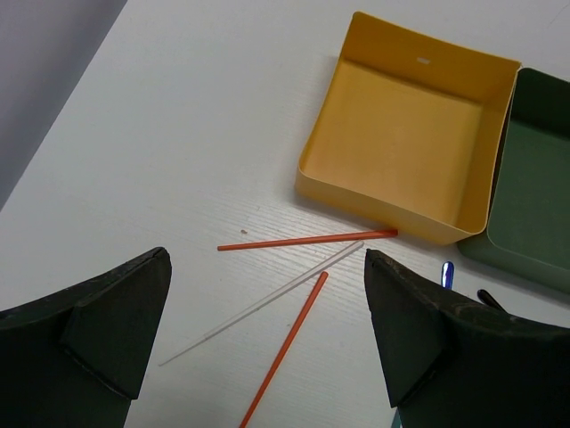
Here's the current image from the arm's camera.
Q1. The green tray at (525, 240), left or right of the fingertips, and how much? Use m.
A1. right: 0.271 meters

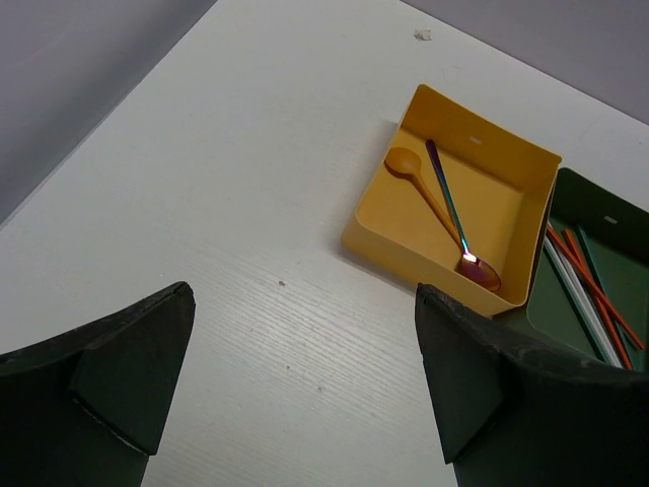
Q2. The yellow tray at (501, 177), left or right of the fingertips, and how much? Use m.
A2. right: 0.234 meters

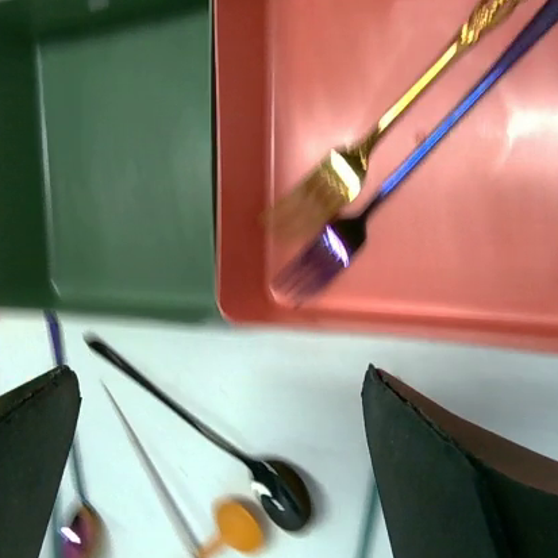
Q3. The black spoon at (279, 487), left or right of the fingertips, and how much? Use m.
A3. right: 0.029 meters

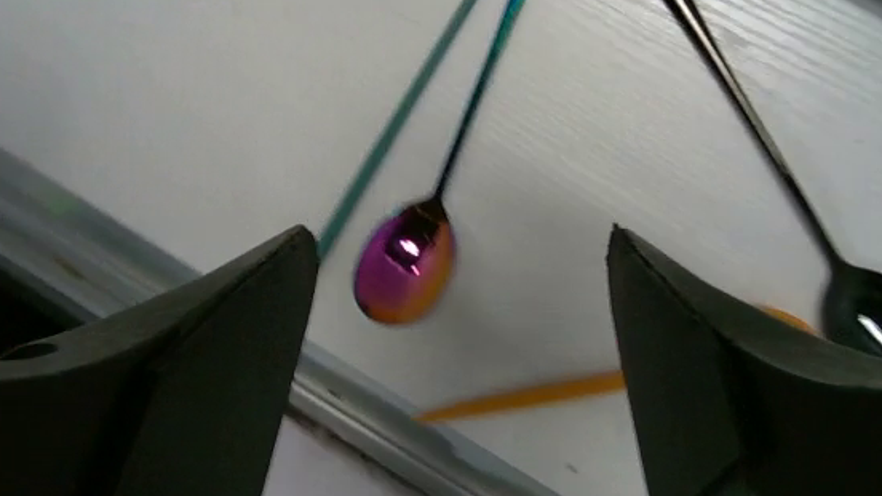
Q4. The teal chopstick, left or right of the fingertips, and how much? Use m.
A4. left: 0.059 meters

